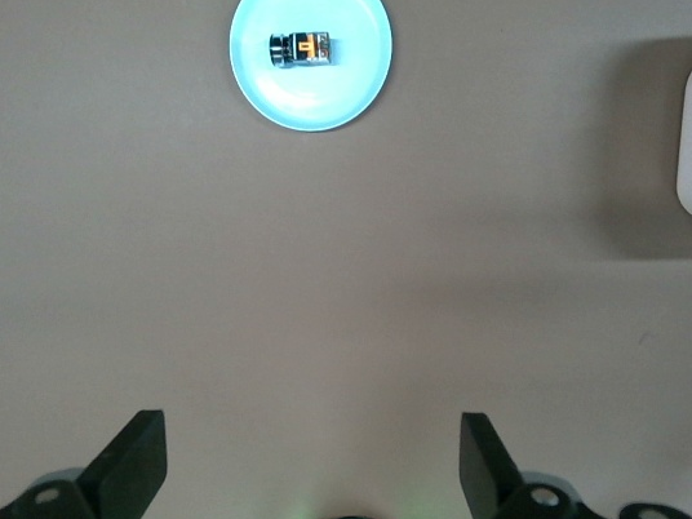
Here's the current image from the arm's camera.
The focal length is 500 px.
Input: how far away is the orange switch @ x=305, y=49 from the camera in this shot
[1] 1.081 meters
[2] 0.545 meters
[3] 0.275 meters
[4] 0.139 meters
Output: [2] 0.545 meters
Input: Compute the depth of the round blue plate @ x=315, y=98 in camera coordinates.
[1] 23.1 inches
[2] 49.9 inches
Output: [1] 23.1 inches
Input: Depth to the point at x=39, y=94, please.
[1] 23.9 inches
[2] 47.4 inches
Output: [1] 23.9 inches
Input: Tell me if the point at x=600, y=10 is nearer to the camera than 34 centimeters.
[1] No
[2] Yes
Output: [1] No
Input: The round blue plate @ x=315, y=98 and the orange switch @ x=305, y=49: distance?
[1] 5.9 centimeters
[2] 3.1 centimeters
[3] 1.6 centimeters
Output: [1] 5.9 centimeters
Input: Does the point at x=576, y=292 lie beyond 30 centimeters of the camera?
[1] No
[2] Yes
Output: [2] Yes
